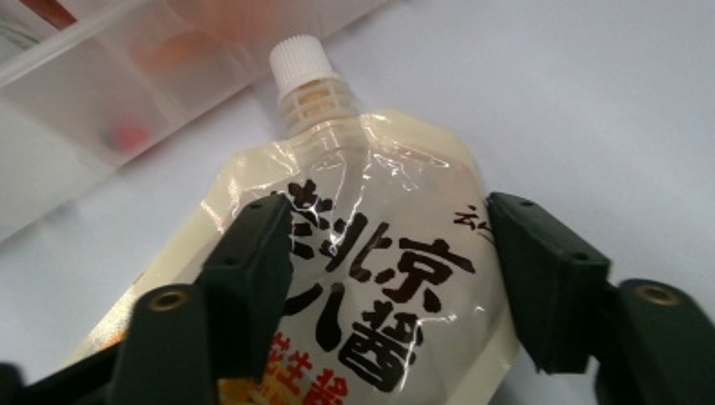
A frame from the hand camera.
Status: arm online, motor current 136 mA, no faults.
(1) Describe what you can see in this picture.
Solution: A black two-fingered gripper reaches toward a cream-coloured pouch printed with large dark Chinese characters and some smaller red ones. The pouch lies on a white surface. Part of a translucent plastic container with blurry orange and red things in it shows at the upper left.
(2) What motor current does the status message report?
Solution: The reported motor current is 136 mA.
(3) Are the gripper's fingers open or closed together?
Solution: The gripper's fingers are open, with a wide gap between them.
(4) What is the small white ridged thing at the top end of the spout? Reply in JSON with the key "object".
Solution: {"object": "screw cap"}
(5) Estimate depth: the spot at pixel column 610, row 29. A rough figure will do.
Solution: 138 mm
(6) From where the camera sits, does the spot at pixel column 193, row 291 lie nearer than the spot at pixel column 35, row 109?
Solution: Yes
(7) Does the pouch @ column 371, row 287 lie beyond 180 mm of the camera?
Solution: No
